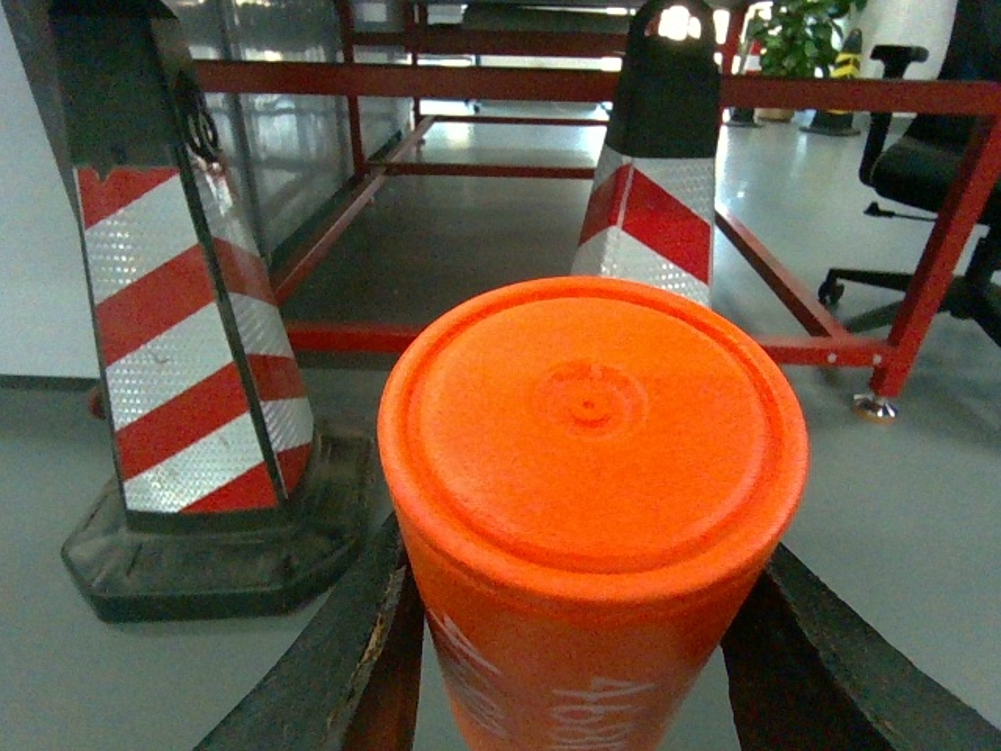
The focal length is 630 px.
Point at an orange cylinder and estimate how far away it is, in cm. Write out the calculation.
Pixel: (591, 445)
Edge pixels: (413, 565), (806, 453)
Size in pixels = sqrt((806 - 413)^2 + (565 - 453)^2) = 409 px
Physical size ≈ 4.3 cm
Depth = focal length * physical size / size in pixels = 630 * 4.3 / 409 = 6.6 cm
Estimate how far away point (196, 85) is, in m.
0.640
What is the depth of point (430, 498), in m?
0.062
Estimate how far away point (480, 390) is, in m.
0.069
